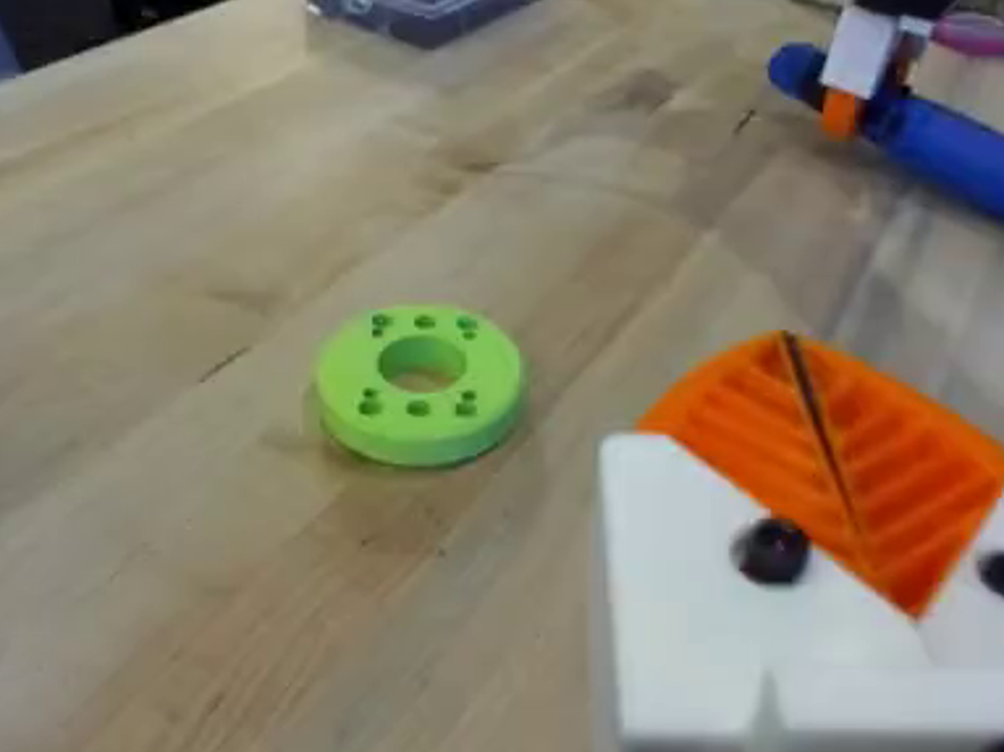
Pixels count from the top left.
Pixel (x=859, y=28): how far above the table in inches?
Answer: About 3.8 in
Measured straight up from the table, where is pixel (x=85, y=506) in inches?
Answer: About 0.0 in
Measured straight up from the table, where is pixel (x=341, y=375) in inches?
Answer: About 0.7 in
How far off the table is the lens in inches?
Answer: About 11.3 in
